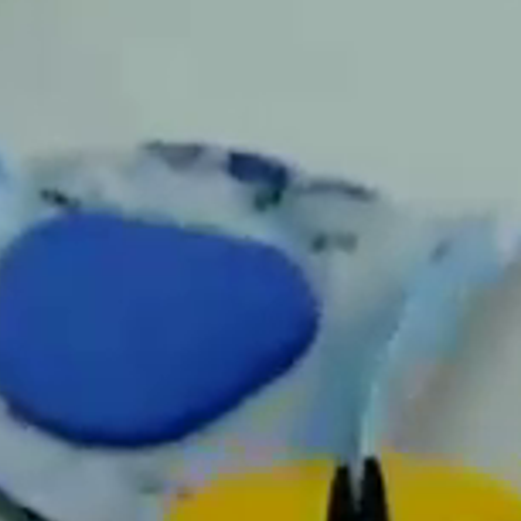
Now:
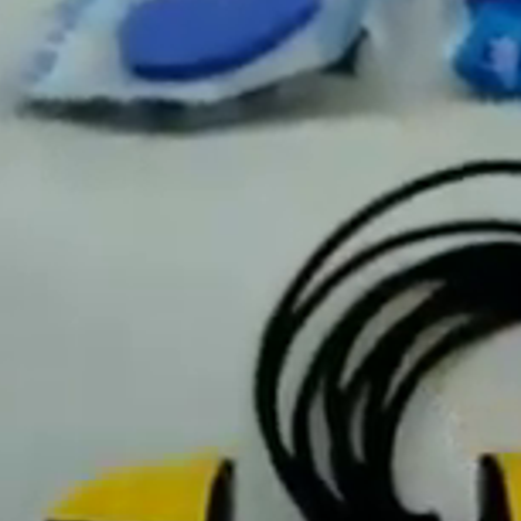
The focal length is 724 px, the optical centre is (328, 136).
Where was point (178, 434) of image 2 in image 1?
out of view
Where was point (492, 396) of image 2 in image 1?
out of view
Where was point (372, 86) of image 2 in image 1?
out of view
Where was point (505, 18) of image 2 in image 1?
out of view
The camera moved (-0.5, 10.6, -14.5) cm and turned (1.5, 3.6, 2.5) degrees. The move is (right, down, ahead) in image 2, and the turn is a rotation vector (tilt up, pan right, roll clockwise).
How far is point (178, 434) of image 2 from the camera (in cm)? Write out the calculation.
In image 1: out of view, so can't triangulate
Estimated depth: about 19.5 cm
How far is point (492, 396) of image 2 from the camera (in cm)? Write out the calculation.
In image 1: out of view, so can't triangulate
Estimated depth: about 17.6 cm
